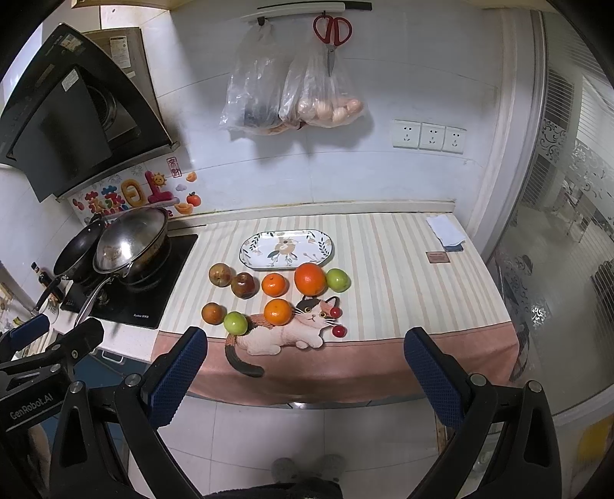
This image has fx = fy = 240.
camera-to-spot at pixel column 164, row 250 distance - 66.5 cm
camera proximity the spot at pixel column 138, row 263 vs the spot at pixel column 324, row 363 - the spot at pixel column 324, row 363
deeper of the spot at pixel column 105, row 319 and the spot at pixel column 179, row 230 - the spot at pixel column 179, row 230
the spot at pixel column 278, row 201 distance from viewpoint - 80.4 cm
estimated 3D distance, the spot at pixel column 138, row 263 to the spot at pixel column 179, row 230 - 33.7 cm
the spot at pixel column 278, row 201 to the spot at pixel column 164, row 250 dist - 42.2 cm
